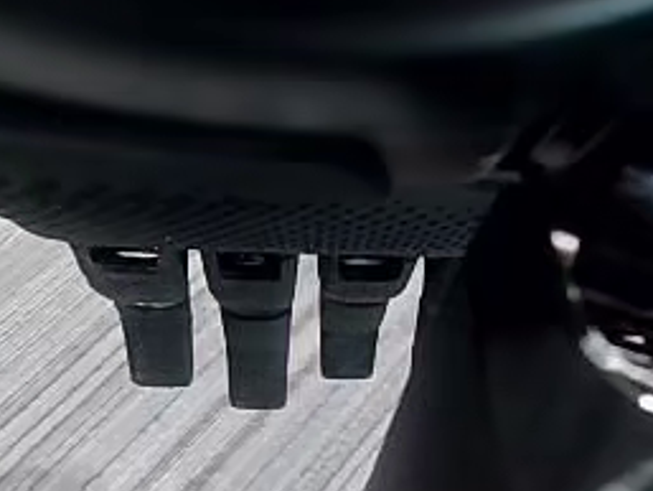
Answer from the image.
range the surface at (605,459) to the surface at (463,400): 0.5 in
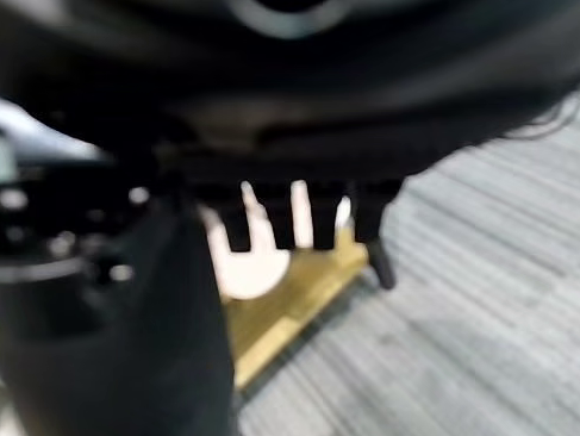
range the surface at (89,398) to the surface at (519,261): 24.8 in
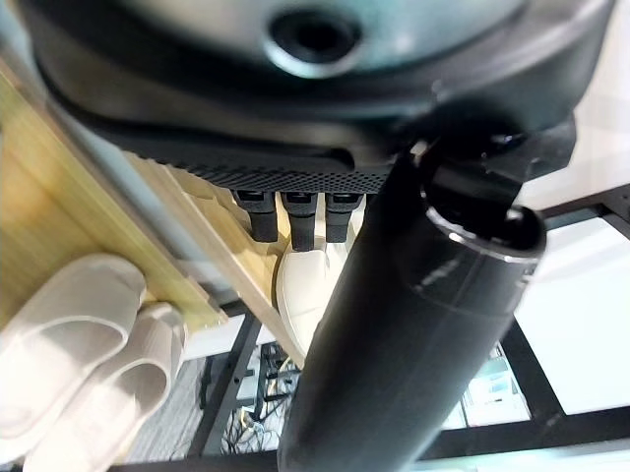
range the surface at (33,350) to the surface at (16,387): 1.4 in
